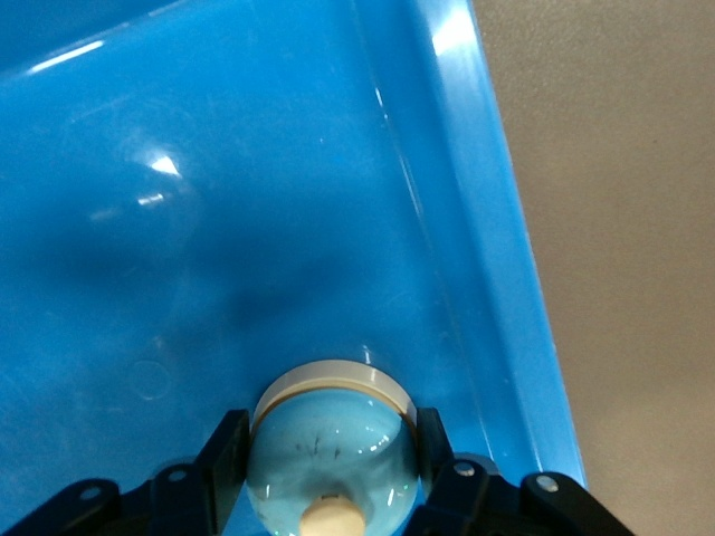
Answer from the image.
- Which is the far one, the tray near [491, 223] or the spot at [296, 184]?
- The spot at [296, 184].
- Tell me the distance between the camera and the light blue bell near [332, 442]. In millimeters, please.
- 131 millimetres.
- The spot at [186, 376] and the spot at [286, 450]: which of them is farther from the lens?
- The spot at [186, 376].
